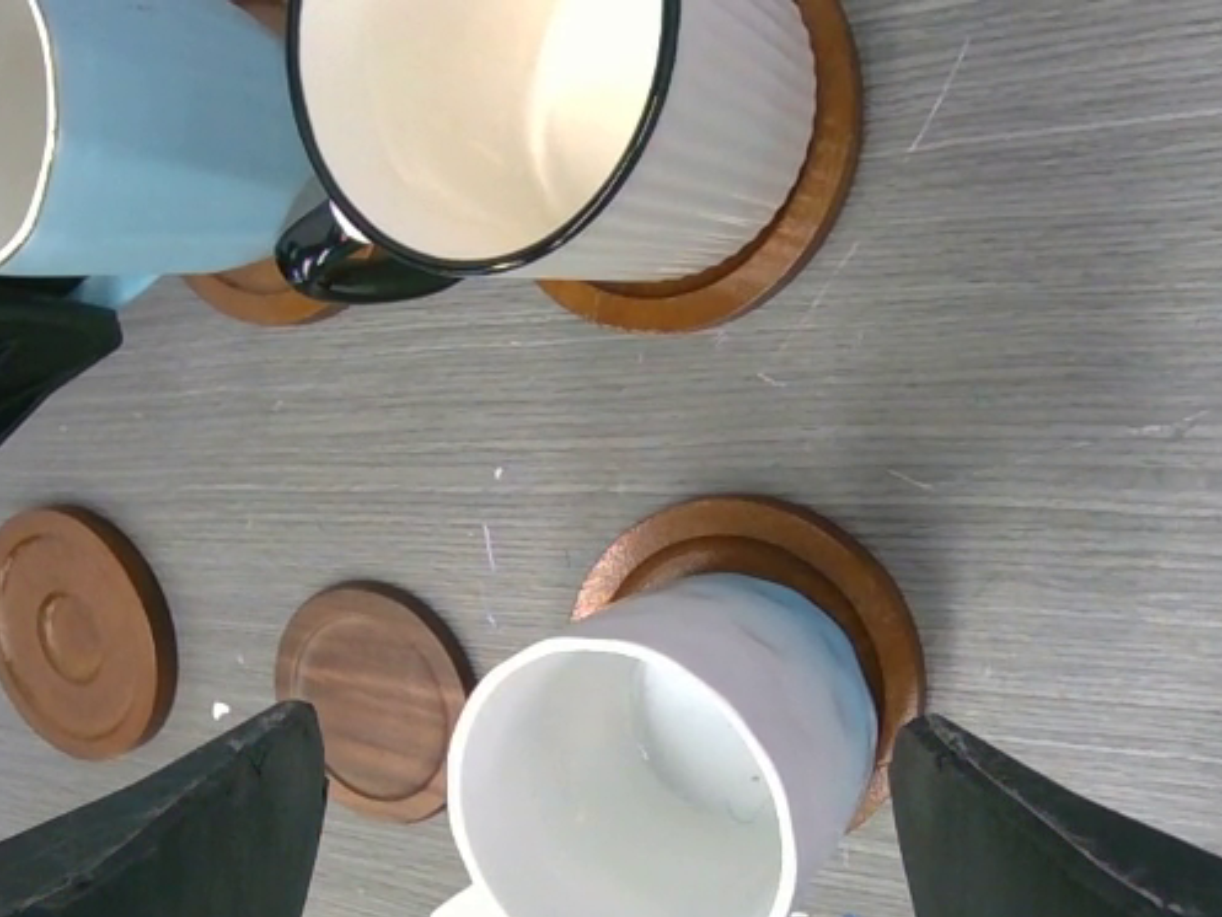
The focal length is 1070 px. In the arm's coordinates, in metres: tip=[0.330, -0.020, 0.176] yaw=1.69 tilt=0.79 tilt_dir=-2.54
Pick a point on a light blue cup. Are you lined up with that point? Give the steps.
Light blue cup: pixel (70, 133)
Spot straight below the gripper: (860, 564)
Error right in the picture ≈ -0.158 m
Error up in the picture ≈ 0.104 m
Picture right, in the arm's axes = (cos(yaw), sin(yaw)) = (cos(1.69), sin(1.69)) = (-0.119, 0.993)
Picture up, in the arm's axes = (-sin(yaw), cos(yaw)) = (-0.993, -0.119)
Move = error right * picture right + error up * picture up = -0.158 * (-0.119, 0.993) + 0.104 * (-0.993, -0.119) = (-0.084, -0.169) m
Goal = tip + move = (0.330, -0.020) + (-0.084, -0.169) = (0.246, -0.189) m
Distance to move = sqrt((-0.084)^2 + (-0.169)^2) = 0.189 m
Lined up (within 0.02 m)? 0.189 >= 0.02, so no
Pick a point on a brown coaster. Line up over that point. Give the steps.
Brown coaster: pixel (721, 534)
Spot straight below the gripper: (860, 564)
Error right in the picture ≈ -0.041 m
Error up in the picture ≈ 0.006 m
Picture right, in the arm's axes = (cos(yaw), sin(yaw)) = (cos(1.69), sin(1.69)) = (-0.119, 0.993)
Picture up, in the arm's axes = (-sin(yaw), cos(yaw)) = (-0.993, -0.119)
Move = error right * picture right + error up * picture up = -0.041 * (-0.119, 0.993) + 0.006 * (-0.993, -0.119) = (-0.001, -0.041) m
Goal = tip + move = (0.330, -0.020) + (-0.001, -0.041) = (0.329, -0.061) m
Distance to move = sqrt((-0.001)^2 + (-0.041)^2) = 0.041 m
Lined up to begin with (within 0.02 m)? 0.041 >= 0.02, so no
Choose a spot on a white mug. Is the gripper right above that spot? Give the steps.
White mug: pixel (665, 738)
Spot straight below the gripper: (860, 564)
Error right in the picture ≈ -0.058 m
Error up in the picture ≈ -0.058 m
Picture right, in the arm's axes = (cos(yaw), sin(yaw)) = (cos(1.69), sin(1.69)) = (-0.119, 0.993)
Picture up, in the arm's axes = (-sin(yaw), cos(yaw)) = (-0.993, -0.119)
Move = error right * picture right + error up * picture up = -0.058 * (-0.119, 0.993) + (-0.058) * (-0.993, -0.119) = (0.064, -0.051) m
Goal = tip + move = (0.330, -0.020) + (0.064, -0.051) = (0.394, -0.071) m
Distance to move = sqrt(0.064^2 + (-0.051)^2) = 0.082 m
Lined up (within 0.02 m)? 0.082 >= 0.02, so no
